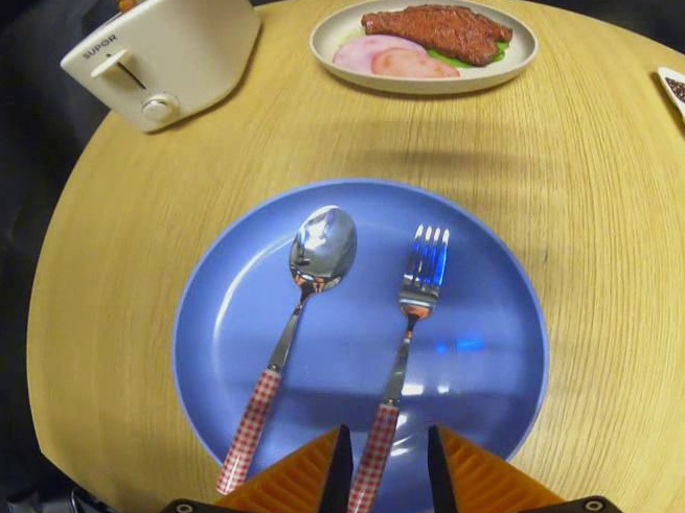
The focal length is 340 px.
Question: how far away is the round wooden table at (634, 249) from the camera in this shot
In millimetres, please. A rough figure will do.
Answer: 166

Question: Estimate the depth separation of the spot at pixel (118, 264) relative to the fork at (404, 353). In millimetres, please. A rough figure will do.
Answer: 96

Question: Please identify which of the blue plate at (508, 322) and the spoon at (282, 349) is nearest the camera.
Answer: blue plate

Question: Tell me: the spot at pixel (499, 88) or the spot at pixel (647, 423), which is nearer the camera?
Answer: spot at pixel (647, 423)

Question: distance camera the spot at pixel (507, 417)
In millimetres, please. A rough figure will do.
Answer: 143

